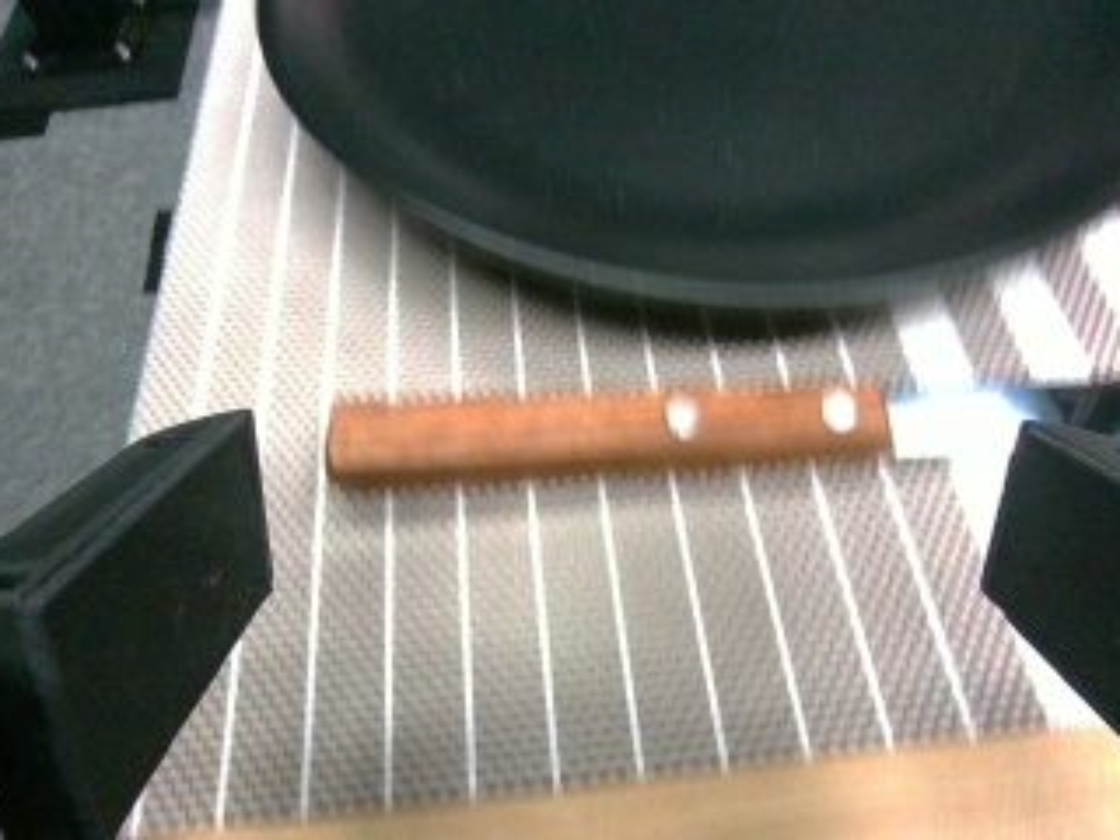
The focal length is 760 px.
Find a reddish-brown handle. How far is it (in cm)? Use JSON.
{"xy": [481, 439], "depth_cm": 13.0}
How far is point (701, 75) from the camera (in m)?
0.18
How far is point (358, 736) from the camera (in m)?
0.12
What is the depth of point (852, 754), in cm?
11.5
